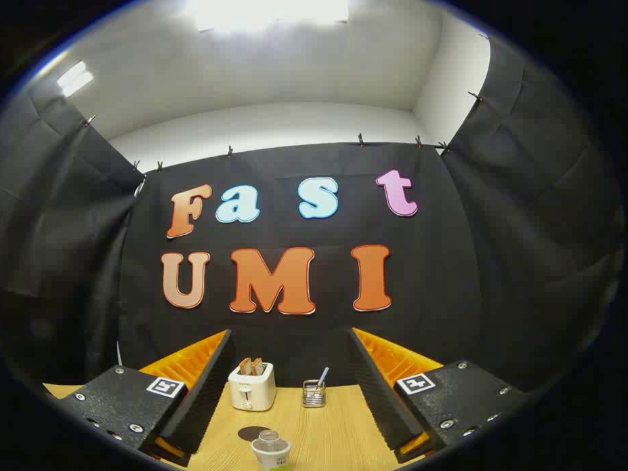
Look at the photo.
Query: Please tell me the depth of the spot at pixel (377,189) as seen from the camera. In cm, please. Round it.
Result: 107cm.
Query: For this image, determine the depth of the white toaster seen at (252,387). In cm, please. Round it.
Result: 48cm.
Query: How far is the spot at pixel (179,276) from me, looking through this camera? In cm, please. Round it.
Result: 91cm.
Query: Which one is more in the foreground, the spot at pixel (297,368) or the spot at pixel (342,217)?
Result: The spot at pixel (297,368).
Query: how much farther is the spot at pixel (195,106) compared to the spot at pixel (328,375)
In cm, please. Round it.
Result: 135cm.
Query: I'd like to know the distance between the white toaster seen at (252,387) and the spot at pixel (342,217). In cm, please. Round it.
Result: 85cm.
Query: What's the as-the-crow-flies distance from the spot at pixel (328,375) to the spot at pixel (179,276)? In cm, please. Round it.
Result: 85cm.
Query: Measure the spot at pixel (377,189) to the spot at pixel (195,106), straight line. In cm, please. Round it.
Result: 259cm.
